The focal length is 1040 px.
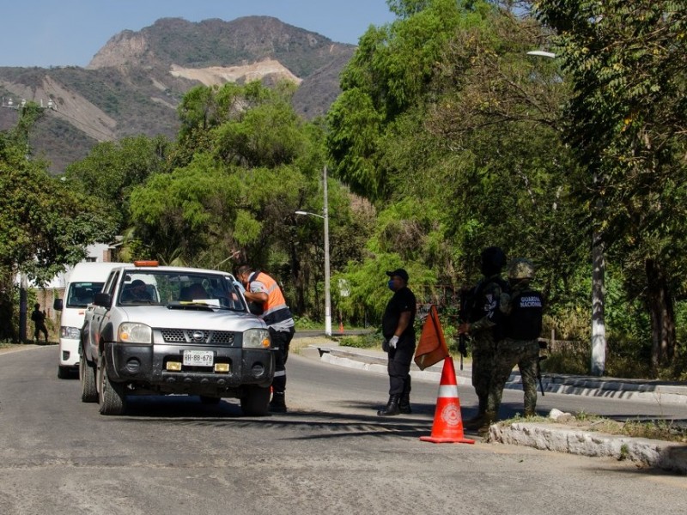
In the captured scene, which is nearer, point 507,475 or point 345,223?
point 507,475

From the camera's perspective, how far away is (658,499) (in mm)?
7039

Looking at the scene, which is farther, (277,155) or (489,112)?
(277,155)

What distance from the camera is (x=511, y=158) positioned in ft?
85.5

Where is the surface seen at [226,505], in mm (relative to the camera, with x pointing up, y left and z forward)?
(-1619, 763, 6750)

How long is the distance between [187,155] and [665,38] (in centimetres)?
6079

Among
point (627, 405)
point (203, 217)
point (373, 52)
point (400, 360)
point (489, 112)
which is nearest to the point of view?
point (400, 360)

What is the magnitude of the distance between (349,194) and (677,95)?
50.9m

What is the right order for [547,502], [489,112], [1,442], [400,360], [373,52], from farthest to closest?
1. [373,52]
2. [489,112]
3. [400,360]
4. [1,442]
5. [547,502]

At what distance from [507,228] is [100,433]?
59.8ft

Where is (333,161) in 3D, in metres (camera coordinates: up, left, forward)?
(4.83, 0.50, 52.28)

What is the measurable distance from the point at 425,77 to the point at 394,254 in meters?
8.64

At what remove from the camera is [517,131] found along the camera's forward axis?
2559cm

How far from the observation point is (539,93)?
23.5 meters

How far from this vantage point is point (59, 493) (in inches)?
277

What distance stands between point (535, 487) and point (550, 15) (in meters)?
9.52

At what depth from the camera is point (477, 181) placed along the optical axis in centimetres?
2725

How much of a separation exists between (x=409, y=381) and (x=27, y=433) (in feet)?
17.5

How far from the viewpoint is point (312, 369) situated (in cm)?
2781

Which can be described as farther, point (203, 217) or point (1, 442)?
point (203, 217)

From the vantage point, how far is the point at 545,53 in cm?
2008

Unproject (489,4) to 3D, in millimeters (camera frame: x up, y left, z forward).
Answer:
(11583, -6667, 47469)

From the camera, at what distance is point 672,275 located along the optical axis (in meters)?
23.9
